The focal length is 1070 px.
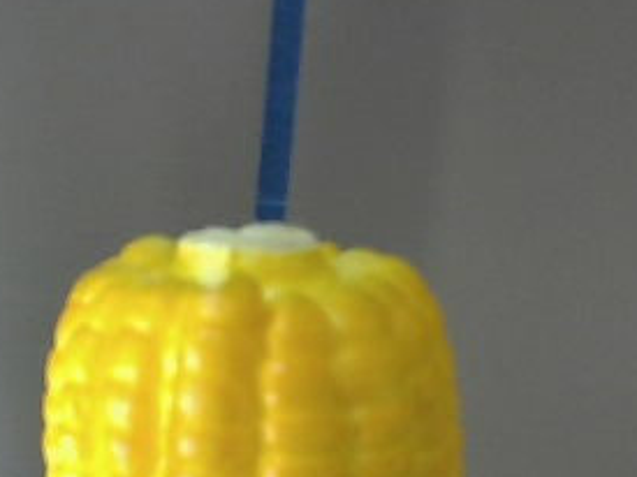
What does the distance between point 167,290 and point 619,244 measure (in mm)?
269

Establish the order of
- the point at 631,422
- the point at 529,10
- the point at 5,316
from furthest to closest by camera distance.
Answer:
1. the point at 631,422
2. the point at 529,10
3. the point at 5,316

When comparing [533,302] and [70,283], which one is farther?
[533,302]

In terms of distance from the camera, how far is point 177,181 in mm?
328

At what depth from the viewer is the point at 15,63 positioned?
31.2 centimetres

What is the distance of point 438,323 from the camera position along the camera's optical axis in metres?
0.129

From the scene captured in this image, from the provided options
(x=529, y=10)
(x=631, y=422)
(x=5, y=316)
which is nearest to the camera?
(x=5, y=316)

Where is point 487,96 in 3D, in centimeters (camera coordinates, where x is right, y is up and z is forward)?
(5.1, 4.4, 34.6)

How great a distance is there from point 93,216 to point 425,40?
114 millimetres

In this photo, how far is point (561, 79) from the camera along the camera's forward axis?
0.350 metres

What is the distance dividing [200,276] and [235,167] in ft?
0.697

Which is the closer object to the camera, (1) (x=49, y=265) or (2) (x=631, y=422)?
(1) (x=49, y=265)

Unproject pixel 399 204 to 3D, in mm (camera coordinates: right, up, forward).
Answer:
(25, 10, 345)

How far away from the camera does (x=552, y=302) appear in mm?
361

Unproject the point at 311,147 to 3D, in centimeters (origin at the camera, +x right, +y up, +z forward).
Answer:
(-0.2, 2.8, 33.6)

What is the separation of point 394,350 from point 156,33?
8.74 inches

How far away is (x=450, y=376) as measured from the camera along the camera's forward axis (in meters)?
0.128

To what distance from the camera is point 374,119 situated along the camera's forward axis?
339 millimetres

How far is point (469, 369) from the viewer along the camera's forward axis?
1.178ft

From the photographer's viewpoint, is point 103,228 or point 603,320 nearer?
point 103,228

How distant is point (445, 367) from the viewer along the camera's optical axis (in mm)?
126

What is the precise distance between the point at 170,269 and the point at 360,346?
25mm
